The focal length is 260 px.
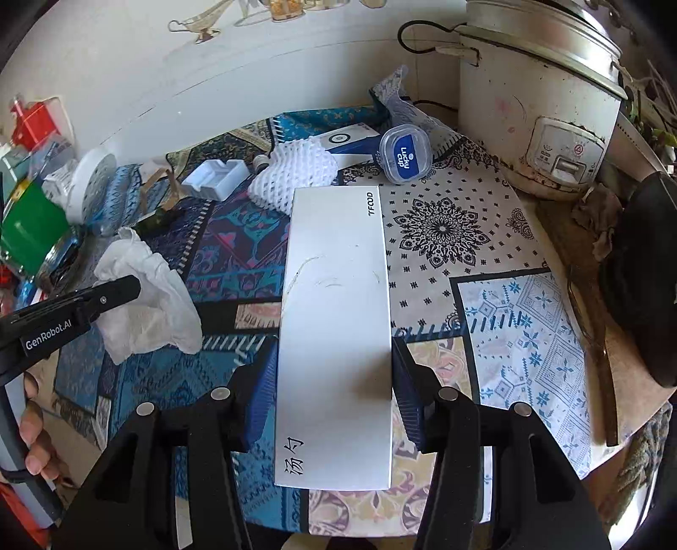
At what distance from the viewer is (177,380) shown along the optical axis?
211 millimetres

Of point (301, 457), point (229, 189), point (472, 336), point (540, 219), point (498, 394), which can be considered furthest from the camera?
point (229, 189)

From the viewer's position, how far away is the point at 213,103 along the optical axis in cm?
36.0

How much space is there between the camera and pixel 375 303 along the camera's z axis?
120 millimetres

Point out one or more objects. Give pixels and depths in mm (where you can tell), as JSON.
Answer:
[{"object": "white foam fruit net", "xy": [292, 173]}, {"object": "long white cardboard box", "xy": [338, 321], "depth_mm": 116}]

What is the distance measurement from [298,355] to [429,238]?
0.644ft

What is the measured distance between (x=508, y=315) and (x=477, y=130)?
0.23 m

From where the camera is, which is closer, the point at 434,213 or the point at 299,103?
the point at 434,213

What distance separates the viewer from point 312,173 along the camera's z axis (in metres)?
0.27

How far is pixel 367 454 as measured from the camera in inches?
3.72

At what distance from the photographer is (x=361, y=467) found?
0.09 m

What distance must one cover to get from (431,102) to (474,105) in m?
0.15

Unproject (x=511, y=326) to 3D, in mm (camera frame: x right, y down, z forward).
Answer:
(157, 41, 184)

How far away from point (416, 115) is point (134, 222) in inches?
20.35

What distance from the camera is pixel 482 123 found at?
0.24 metres

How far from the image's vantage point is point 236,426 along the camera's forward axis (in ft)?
0.21

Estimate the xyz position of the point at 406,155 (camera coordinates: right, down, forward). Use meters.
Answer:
(0.088, -0.146, 0.271)

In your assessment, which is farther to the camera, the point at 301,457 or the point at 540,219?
the point at 540,219
